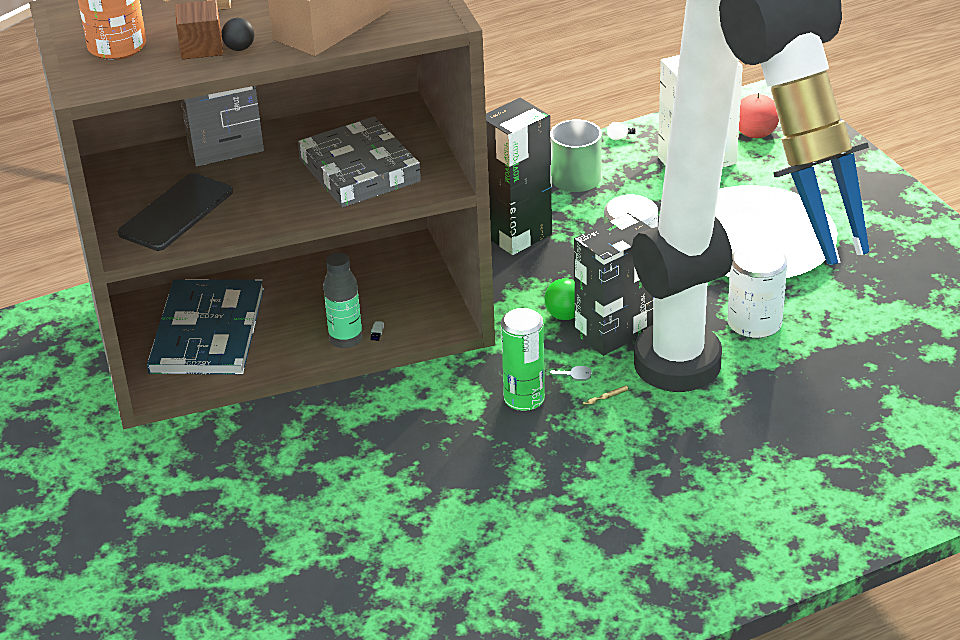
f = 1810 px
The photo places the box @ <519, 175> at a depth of 2.53m.
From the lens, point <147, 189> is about 2.32m away.
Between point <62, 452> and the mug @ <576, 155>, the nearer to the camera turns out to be point <62, 452>.
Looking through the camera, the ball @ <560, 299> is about 2.44m away.
